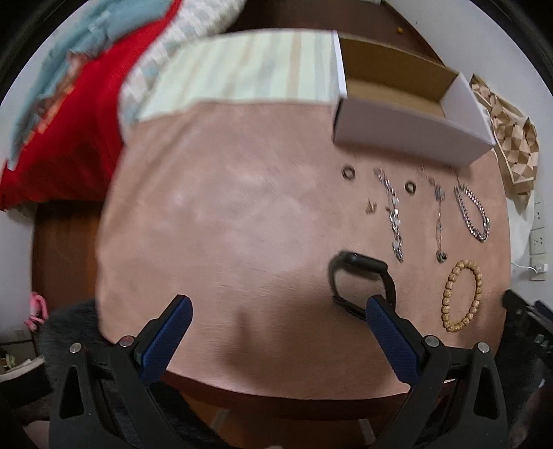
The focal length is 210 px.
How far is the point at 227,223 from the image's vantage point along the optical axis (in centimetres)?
19.8

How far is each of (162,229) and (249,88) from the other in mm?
200

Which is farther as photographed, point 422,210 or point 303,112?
point 303,112

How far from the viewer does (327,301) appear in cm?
18.1

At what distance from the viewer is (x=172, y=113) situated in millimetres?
227

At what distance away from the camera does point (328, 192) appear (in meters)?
0.196

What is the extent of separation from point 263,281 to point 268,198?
0.077 m

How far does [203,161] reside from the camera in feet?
0.691

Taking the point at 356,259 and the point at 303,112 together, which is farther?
the point at 303,112

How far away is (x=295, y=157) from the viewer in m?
0.204

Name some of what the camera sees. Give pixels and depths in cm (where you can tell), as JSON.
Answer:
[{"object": "red cover", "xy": [72, 96]}, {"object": "black band", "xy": [359, 270]}, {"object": "striped cloth", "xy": [248, 68], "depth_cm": 23.0}, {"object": "pink mat", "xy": [225, 214], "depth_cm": 20.0}, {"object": "open white box", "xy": [407, 114], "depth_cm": 13.7}, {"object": "silver chain bracelet", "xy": [471, 212]}]

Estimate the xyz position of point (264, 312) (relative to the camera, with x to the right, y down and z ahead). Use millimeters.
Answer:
(-12, 71, 184)

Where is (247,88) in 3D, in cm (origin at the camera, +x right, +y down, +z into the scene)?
(-3.8, -18.6, 22.3)

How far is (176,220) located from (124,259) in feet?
0.282

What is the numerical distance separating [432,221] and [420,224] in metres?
0.018

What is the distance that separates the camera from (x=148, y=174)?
0.213m

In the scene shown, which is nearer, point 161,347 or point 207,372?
point 161,347

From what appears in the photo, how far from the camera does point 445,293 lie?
0.556 ft
